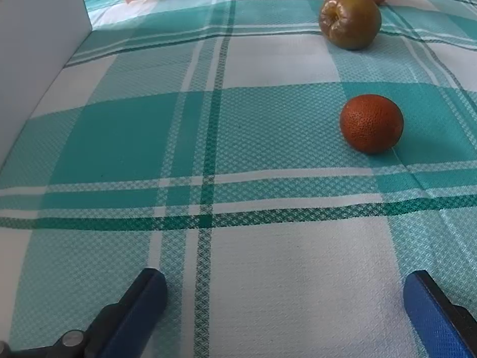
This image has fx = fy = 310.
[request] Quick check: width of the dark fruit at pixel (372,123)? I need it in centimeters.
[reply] That'd be about 3.0 centimeters.
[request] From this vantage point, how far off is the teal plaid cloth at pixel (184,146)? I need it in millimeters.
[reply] It's 154 millimeters away.
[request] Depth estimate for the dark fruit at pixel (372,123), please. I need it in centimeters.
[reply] Somewhere near 13.5 centimeters.
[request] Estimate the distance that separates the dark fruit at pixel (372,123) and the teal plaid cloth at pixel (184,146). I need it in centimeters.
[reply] I get 9.3 centimeters.
